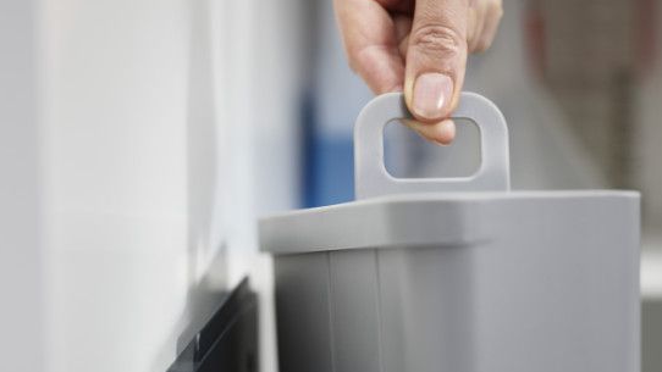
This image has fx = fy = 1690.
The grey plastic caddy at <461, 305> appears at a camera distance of 63.8cm.
